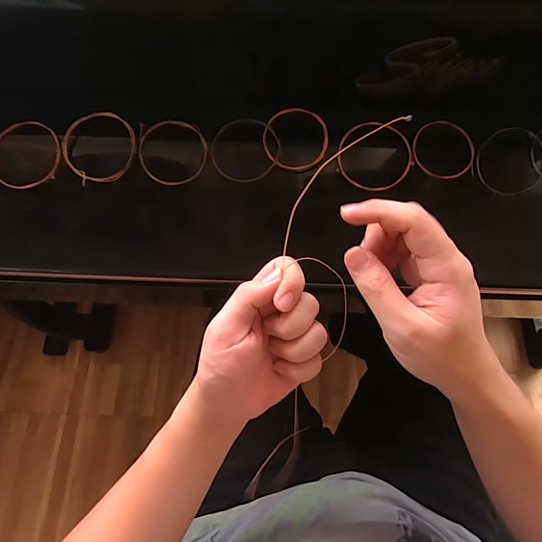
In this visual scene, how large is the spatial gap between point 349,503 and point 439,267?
0.896 feet

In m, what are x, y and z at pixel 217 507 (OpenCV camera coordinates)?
(-0.057, 0.252, 0.362)

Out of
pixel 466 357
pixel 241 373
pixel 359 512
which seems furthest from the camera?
pixel 359 512

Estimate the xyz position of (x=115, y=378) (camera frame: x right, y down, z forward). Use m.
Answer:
(-0.479, 0.331, 1.050)

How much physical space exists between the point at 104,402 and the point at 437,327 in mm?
1093

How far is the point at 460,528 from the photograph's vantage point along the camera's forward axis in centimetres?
38.1

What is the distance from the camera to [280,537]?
0.302 m

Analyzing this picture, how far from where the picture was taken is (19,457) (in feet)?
3.198

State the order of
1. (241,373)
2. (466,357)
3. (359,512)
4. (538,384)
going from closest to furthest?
(466,357), (241,373), (359,512), (538,384)

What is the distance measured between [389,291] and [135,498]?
8.98 inches

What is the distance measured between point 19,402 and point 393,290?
4.046ft

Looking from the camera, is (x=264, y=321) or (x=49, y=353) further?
(x=49, y=353)

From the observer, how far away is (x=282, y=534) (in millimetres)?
304

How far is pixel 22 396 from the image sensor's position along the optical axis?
103.0 centimetres

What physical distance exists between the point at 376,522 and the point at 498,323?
3.140 feet

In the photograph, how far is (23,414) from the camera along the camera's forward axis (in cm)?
101.1

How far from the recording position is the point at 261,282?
0.222m

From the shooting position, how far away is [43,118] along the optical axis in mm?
501

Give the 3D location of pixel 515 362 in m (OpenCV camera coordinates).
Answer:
(0.732, 0.272, 1.018)

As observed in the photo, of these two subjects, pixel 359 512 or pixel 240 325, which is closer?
pixel 240 325

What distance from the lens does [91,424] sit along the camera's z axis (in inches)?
39.77

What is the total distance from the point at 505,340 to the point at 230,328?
1.113 meters

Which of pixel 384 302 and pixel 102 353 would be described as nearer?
pixel 384 302
